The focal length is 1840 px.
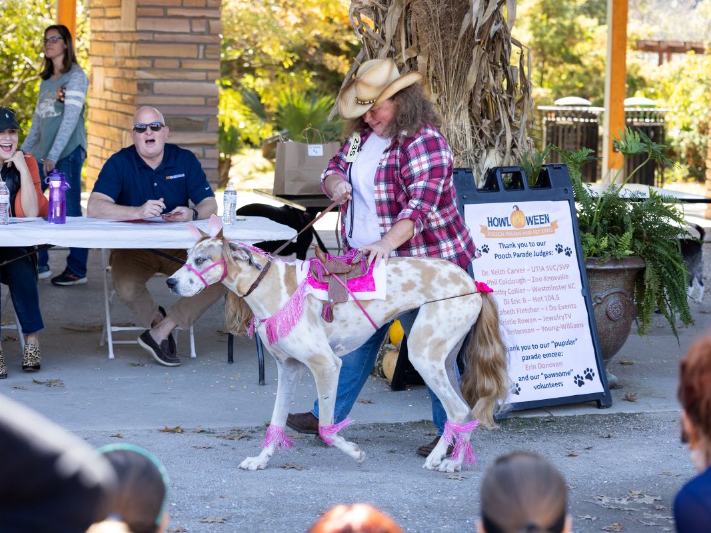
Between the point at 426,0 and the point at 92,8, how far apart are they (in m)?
9.39

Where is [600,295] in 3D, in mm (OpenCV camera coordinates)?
(1372, 163, 10326)

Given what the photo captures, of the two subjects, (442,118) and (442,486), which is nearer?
(442,486)

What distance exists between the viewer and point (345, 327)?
7961 millimetres

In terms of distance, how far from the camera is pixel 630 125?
96.1 ft

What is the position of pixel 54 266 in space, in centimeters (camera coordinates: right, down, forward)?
(-278, 0, 1698)

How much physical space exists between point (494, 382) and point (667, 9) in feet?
238

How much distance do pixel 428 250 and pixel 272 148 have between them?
26.7m

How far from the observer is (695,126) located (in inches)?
1368

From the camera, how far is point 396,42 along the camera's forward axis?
412 inches

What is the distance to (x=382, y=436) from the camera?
9.19 m

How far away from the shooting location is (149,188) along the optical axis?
11.3 metres

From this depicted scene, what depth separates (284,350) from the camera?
7.91 metres

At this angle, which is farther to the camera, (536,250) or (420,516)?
(536,250)

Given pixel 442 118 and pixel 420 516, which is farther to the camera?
pixel 442 118

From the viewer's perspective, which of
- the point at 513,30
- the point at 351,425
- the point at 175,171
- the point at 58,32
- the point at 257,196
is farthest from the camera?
the point at 513,30

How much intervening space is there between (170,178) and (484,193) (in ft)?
8.13

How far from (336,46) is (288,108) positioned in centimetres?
1154

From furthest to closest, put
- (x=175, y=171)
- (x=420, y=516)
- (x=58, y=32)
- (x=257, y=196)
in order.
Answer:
(x=257, y=196), (x=58, y=32), (x=175, y=171), (x=420, y=516)

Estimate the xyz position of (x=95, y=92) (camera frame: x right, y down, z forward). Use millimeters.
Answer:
(-2713, -1812, 19227)

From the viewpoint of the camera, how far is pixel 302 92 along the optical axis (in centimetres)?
3201

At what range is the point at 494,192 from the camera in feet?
32.0

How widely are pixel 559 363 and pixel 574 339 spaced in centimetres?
17
